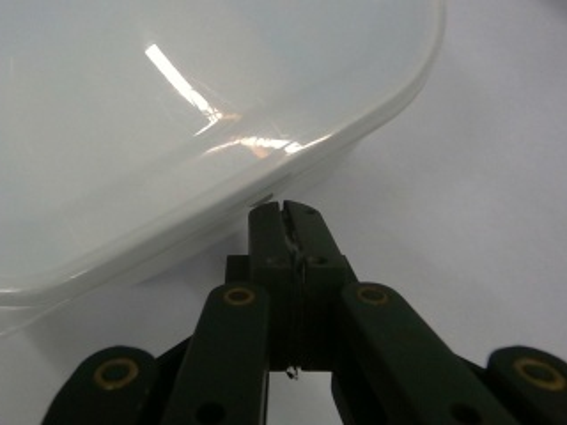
viewer distance to the surface at column 466, row 87	15.5 centimeters
measured depth of the surface at column 270, row 179	12.4 centimeters
further back: the surface at column 27, row 160 or the surface at column 307, row 41	the surface at column 307, row 41
the surface at column 396, row 266 distance to camera	13.8 centimeters
